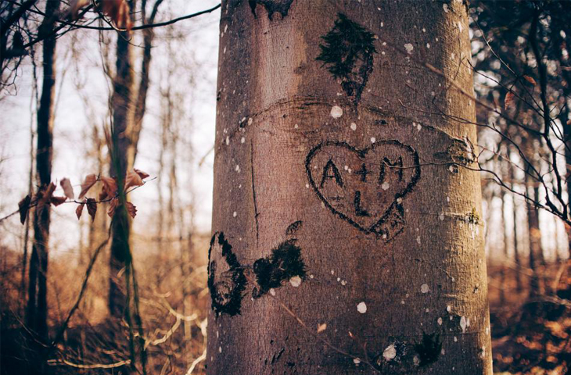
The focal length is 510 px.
How far from the reddish leaf cluster located at (87,201) is the black mark on trunk located at (349,55)? 606mm.
How far from the carved heart located at (365,183) is the crack in bark located at (254,194)? 176mm.
How far from pixel (391,17) is pixel (307,177)? 302mm.
How far from pixel (447,310) is pixel (351,66)? 406mm.
distance from camera to the black mark on trunk located at (349,55)? 812mm.
